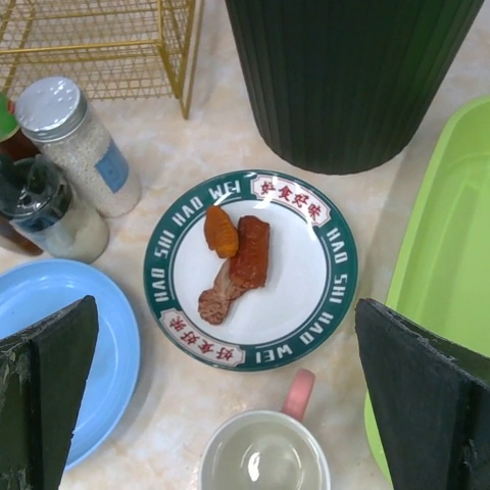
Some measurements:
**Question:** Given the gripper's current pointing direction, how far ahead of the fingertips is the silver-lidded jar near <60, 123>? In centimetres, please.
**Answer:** 21.8 centimetres.

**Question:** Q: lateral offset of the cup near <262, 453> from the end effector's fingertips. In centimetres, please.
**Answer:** 2.4 centimetres to the right.

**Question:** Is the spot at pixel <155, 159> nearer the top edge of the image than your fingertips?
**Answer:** Yes.

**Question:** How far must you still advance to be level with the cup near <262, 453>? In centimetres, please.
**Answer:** 1.7 centimetres.

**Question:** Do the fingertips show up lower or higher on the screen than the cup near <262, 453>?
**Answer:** Higher.

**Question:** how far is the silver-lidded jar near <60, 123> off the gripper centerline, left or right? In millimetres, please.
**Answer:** 134 millimetres to the left.

